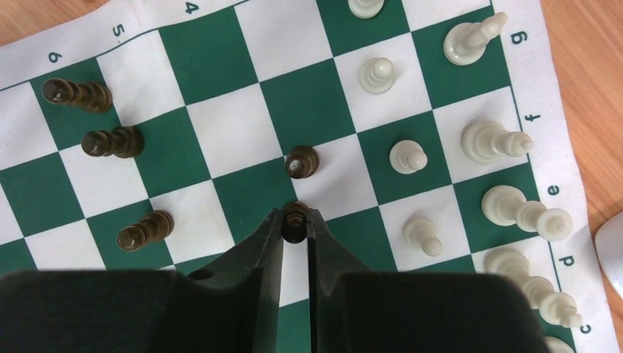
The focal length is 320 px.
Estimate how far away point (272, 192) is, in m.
0.16
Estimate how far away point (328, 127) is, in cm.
15.2
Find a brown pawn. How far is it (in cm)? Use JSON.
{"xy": [152, 229], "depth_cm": 14.8}
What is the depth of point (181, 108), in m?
0.15
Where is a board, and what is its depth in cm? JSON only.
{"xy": [228, 73], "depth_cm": 15.1}
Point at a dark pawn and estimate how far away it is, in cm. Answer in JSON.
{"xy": [120, 143], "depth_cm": 14.4}
